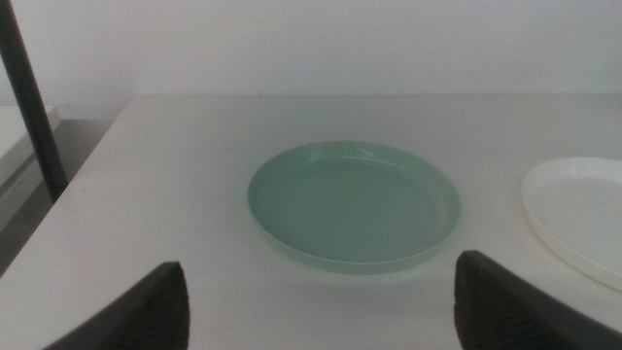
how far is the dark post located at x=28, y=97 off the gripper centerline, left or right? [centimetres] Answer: Left: 24.0 cm.
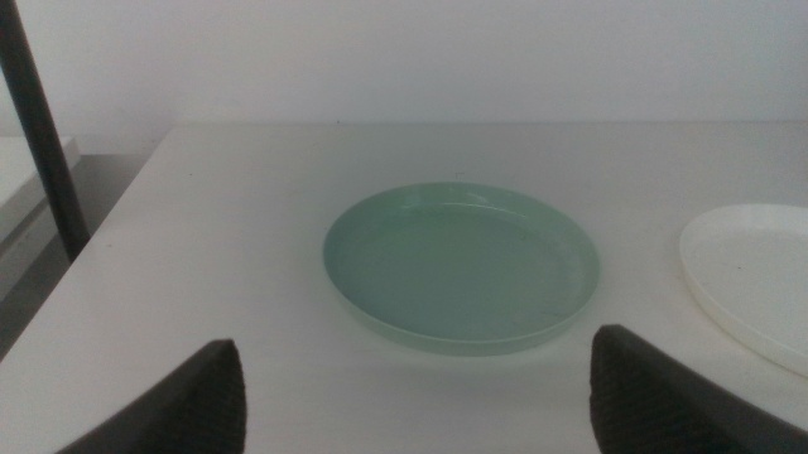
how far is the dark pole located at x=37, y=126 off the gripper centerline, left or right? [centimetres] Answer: Left: 24.0 cm.
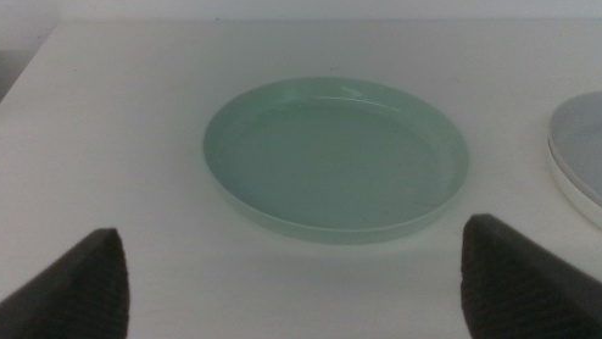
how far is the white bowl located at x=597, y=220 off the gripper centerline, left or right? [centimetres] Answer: Right: 19.4 cm.
